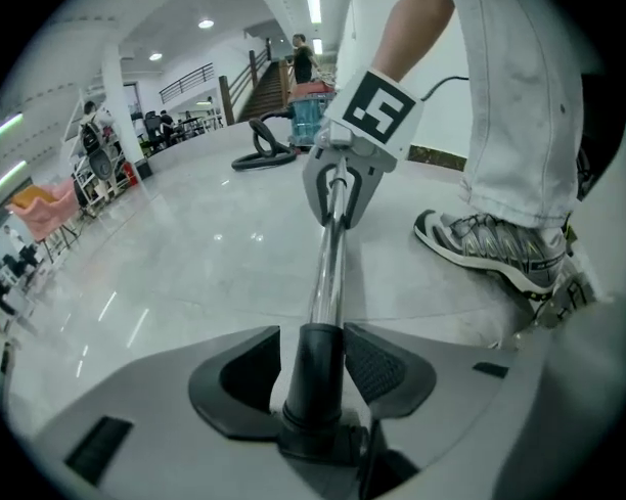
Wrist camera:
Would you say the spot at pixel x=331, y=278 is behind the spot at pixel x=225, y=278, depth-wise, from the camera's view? No
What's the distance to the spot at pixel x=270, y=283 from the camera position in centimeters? About 21 cm
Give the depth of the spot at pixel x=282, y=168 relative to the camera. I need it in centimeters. About 64 cm
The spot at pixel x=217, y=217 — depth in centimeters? About 37 cm
